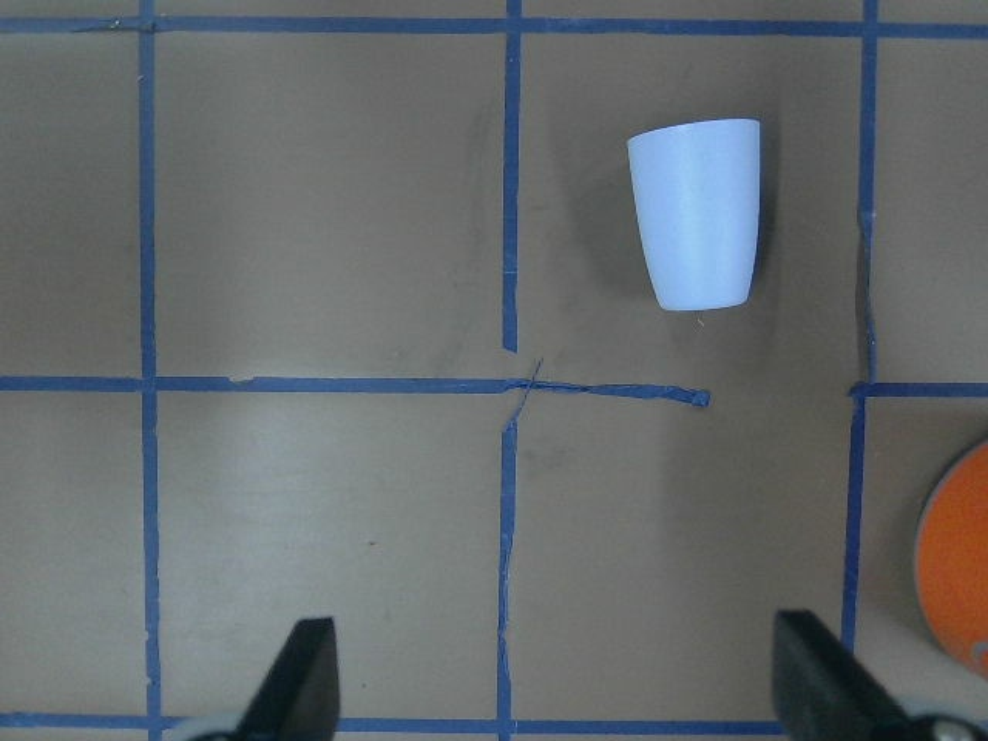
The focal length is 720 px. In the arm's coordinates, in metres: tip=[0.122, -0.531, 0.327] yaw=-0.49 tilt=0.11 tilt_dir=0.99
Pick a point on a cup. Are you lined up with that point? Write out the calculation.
Cup: pixel (695, 170)
Spot straight below the gripper: (515, 461)
Gap right in the picture ~ 0.105 m
Gap up in the picture ~ 0.174 m
Picture right, in the arm's axes = (cos(yaw), sin(yaw)) = (cos(-0.49), sin(-0.49)) = (0.882, -0.471)
Picture up, in the arm's axes = (-sin(yaw), cos(yaw)) = (0.471, 0.882)
Move = gap right * picture right + gap up * picture up = 0.105 * (0.882, -0.471) + 0.174 * (0.471, 0.882) = (0.175, 0.104) m
New position = tip + move = (0.122, -0.531) + (0.175, 0.104) = (0.297, -0.427) m
Length of the move = sqrt(0.175**2 + 0.104**2) = 0.204 m
Lined up (within 0.02 m)? 0.204 >= 0.02, so no
